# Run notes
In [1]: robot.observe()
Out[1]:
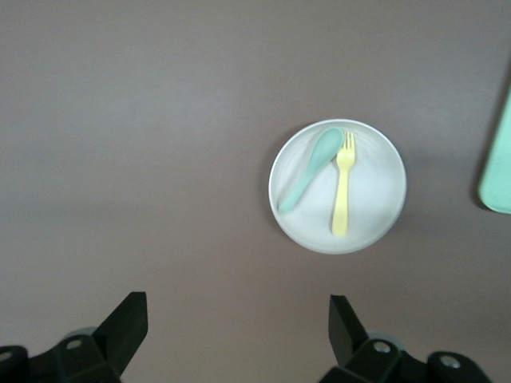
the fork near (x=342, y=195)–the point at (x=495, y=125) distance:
236 mm.
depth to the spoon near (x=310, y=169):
446 mm.
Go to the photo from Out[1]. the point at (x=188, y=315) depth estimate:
510 mm.
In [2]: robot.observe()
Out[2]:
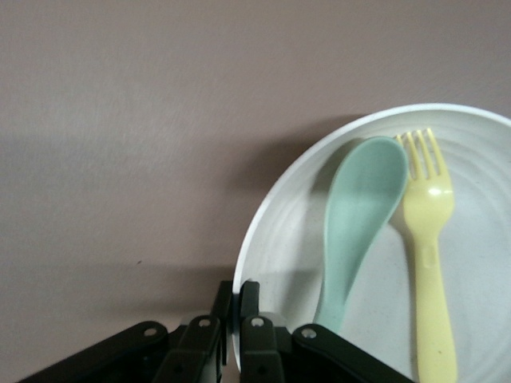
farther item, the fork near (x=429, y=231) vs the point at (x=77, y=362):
The fork near (x=429, y=231).
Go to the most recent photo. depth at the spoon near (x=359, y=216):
168 mm.
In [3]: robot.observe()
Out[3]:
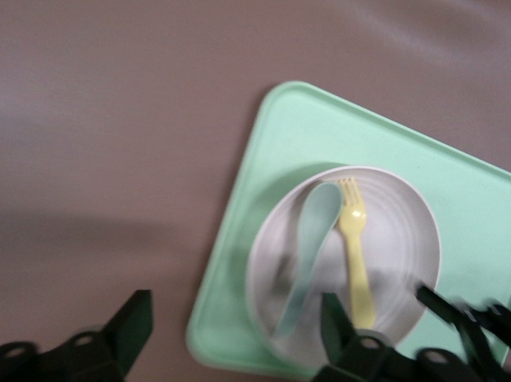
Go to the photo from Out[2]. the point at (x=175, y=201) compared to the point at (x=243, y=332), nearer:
The point at (x=243, y=332).
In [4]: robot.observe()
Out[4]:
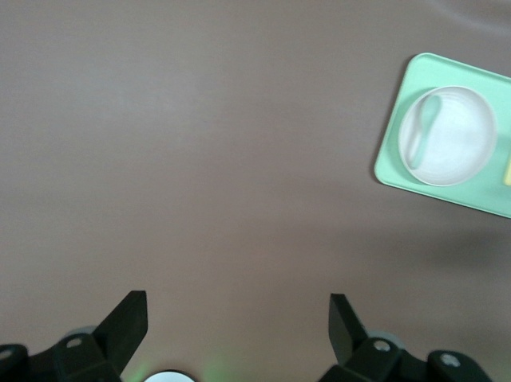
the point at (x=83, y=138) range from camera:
589 mm.
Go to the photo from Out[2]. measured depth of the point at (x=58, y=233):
166 mm.
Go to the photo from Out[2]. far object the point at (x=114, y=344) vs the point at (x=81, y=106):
The point at (x=81, y=106).
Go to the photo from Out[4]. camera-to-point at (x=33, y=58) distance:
564 mm.
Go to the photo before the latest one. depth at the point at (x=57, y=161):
245 mm.
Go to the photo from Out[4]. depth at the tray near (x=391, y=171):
627 mm.
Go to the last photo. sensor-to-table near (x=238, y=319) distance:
654 mm.
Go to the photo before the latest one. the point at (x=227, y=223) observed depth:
278 mm.
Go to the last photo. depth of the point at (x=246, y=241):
632 mm.
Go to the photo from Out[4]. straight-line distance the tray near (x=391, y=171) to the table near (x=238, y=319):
442 mm.
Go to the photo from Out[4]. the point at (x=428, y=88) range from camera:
612 mm.
